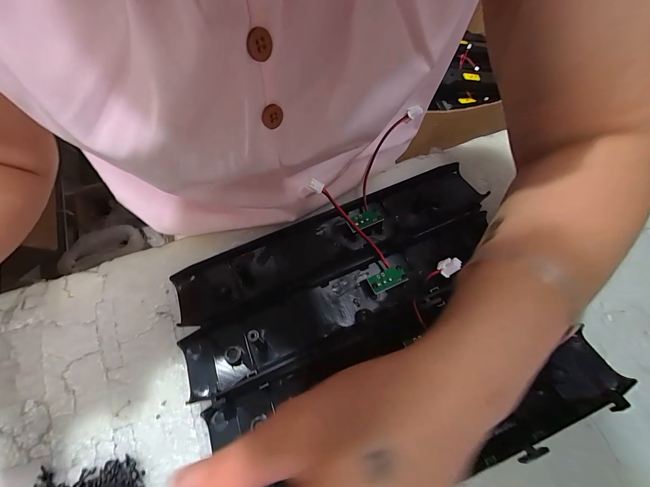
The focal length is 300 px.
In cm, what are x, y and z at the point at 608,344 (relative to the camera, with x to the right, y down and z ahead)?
(26.6, 9.5, 27.7)

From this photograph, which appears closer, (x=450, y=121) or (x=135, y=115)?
(x=135, y=115)

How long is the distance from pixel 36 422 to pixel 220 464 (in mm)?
201

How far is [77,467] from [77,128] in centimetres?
22.7

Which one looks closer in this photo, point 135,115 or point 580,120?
point 135,115

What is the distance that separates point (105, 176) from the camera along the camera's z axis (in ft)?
0.800

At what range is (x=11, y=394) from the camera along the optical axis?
0.730 ft

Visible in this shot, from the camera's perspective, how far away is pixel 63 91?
0.119 meters

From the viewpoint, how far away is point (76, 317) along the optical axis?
237 mm

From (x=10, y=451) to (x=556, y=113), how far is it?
1.396 feet

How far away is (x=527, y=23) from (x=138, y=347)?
0.336 metres

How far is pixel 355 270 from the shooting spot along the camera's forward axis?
0.250 meters

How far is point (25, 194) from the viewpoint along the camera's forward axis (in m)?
0.235

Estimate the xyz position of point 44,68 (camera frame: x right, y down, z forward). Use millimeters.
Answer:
(-107, -67, 113)

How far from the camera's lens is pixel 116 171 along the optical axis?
0.803 feet

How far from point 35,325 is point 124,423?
0.110 m

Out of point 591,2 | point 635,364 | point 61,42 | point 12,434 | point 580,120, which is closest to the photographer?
point 61,42

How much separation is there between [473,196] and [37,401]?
1.273 feet

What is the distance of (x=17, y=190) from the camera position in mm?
226

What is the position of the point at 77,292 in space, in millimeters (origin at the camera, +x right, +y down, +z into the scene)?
(-209, 41, 248)

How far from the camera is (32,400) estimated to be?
22.0cm

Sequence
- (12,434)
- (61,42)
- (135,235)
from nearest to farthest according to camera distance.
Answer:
(61,42) < (12,434) < (135,235)
